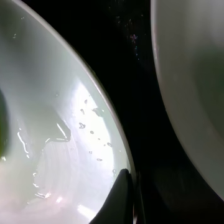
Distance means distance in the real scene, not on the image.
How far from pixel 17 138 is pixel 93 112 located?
53 mm

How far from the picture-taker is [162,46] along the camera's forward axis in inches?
2.91

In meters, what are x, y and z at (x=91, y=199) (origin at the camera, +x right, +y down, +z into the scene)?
(-0.011, 0.048, 0.113)

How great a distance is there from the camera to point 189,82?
3.02 inches

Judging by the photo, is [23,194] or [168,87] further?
[23,194]

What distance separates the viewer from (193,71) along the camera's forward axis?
0.075 meters

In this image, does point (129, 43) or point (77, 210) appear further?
point (77, 210)

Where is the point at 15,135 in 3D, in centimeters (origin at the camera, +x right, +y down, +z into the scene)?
(-5.4, 1.3, 11.9)

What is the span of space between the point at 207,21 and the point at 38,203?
133 millimetres

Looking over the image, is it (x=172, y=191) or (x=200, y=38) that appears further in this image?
(x=172, y=191)

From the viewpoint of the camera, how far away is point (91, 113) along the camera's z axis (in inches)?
3.75

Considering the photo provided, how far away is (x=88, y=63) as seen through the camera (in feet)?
0.295

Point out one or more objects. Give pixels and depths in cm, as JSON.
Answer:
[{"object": "black tray", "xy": [137, 74], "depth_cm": 8.6}]

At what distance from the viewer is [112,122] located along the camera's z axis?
0.092m

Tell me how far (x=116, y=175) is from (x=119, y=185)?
27mm

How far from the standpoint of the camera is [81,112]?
98 mm

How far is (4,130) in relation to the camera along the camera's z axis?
0.393 ft

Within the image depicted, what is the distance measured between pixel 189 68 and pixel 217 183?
5.3 centimetres
